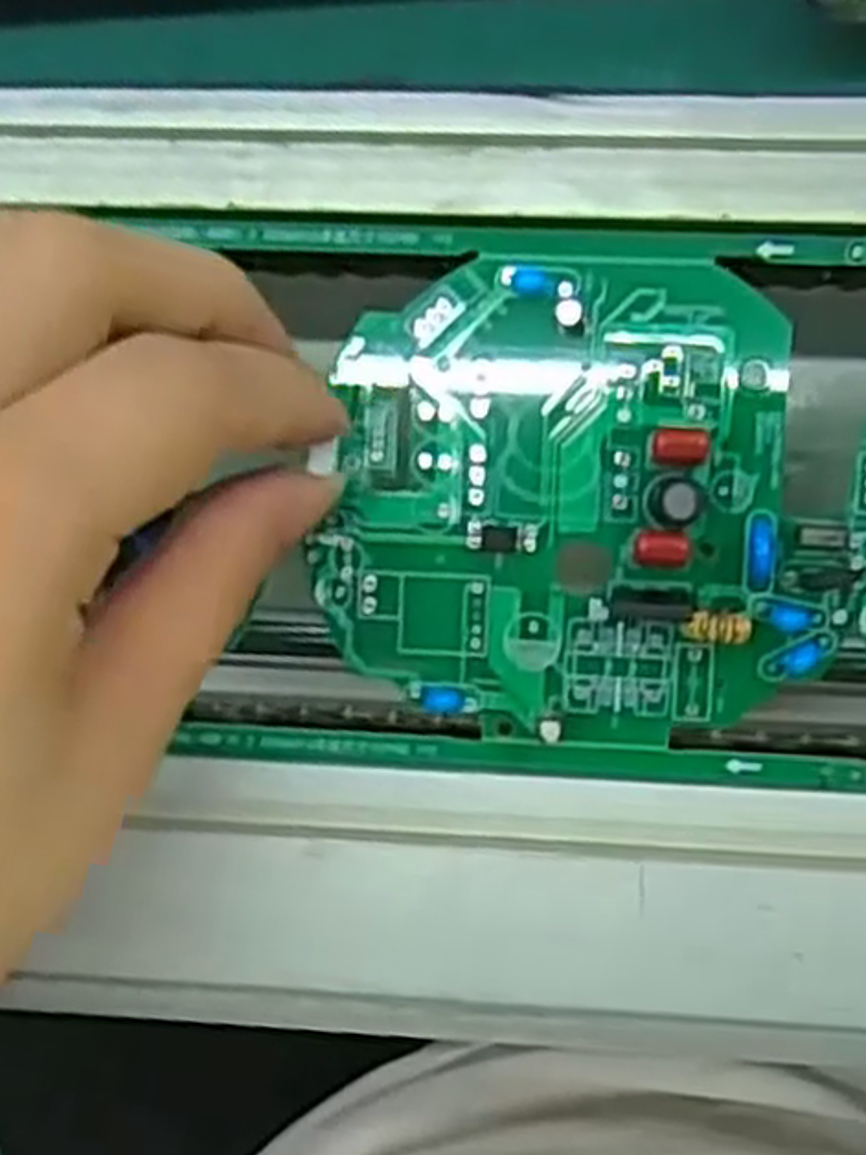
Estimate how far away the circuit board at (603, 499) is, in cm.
23.0
